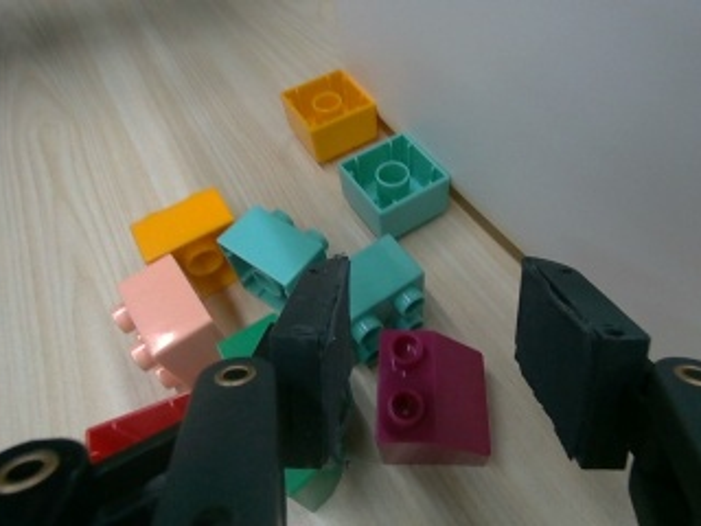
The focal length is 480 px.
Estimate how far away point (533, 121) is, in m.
0.128
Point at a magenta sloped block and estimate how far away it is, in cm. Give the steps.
Pixel: (428, 395)
Opposite edges: (434, 332), (434, 463)
Size in the image = 463 − 332 = 131 px
Actual size ≈ 3.7 cm
Depth = focal length × actual size ÷ size in the image = 480 × 3.7 ÷ 131 = 13.6 cm
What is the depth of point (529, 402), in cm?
15.3
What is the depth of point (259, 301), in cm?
17.8
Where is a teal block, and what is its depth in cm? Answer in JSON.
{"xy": [386, 288], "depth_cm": 14.3}
